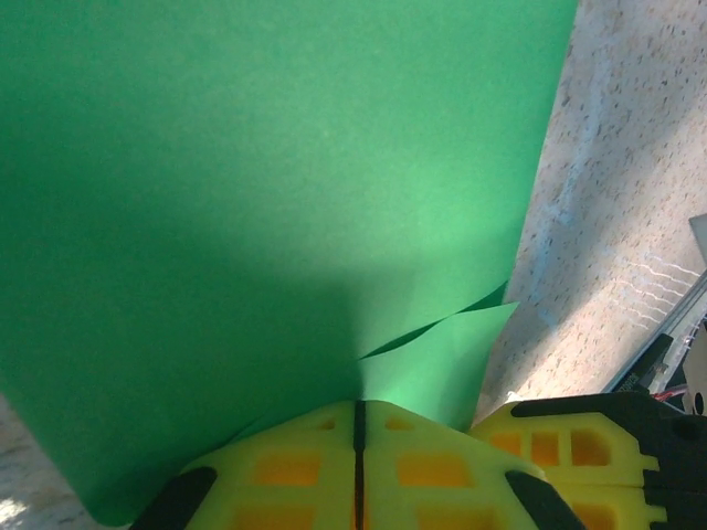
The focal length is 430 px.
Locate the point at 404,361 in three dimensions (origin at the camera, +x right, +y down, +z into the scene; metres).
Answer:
(0.012, 0.022, 0.099)

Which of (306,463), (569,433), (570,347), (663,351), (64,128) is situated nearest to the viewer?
(64,128)

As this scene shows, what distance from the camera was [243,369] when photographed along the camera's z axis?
6.6 centimetres

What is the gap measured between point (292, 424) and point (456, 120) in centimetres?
6.1

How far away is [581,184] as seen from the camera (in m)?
0.13

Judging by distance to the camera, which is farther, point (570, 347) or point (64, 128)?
point (570, 347)

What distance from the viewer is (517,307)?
0.436 ft

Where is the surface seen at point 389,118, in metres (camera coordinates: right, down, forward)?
(0.005, -0.022, 0.065)

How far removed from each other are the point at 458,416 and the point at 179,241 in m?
0.11

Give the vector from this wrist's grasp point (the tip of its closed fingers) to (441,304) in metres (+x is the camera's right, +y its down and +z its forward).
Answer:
(0.019, -0.025, 0.005)

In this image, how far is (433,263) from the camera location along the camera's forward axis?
3.52 inches

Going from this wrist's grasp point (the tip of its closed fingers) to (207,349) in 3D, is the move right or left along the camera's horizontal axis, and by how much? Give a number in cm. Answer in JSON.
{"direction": "left", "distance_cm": 2.2}

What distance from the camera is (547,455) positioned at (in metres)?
0.12

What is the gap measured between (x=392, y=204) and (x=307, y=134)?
22 millimetres

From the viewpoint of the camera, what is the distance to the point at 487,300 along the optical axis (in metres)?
0.12

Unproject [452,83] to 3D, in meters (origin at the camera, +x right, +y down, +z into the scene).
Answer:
(0.016, -0.030, 0.071)

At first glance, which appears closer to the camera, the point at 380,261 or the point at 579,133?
the point at 380,261

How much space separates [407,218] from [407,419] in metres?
0.04

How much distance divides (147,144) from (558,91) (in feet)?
0.29

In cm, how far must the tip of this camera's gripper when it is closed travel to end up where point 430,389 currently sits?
2.8

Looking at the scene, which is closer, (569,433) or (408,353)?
(408,353)

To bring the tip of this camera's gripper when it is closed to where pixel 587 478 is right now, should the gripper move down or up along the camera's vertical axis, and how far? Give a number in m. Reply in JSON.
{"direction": "down", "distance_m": 0.021}

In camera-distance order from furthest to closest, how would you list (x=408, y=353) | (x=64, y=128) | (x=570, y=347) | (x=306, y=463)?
(x=570, y=347) > (x=408, y=353) > (x=306, y=463) > (x=64, y=128)

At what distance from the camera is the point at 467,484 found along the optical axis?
0.199ft

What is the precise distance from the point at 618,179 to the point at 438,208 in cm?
9.9

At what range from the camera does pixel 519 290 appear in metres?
0.13

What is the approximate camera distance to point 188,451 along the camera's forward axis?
0.217 feet
